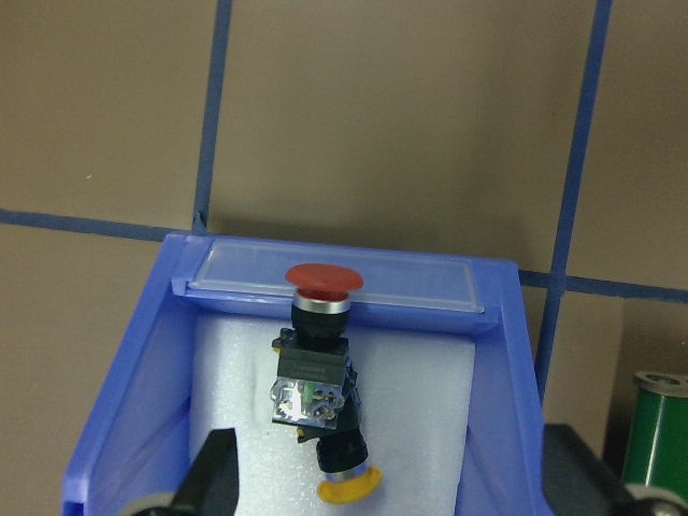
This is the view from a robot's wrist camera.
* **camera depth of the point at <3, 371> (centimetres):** 34.5
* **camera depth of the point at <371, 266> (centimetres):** 28.1
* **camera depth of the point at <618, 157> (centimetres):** 32.1
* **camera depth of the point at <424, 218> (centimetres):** 32.8
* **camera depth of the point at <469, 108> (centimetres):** 32.1
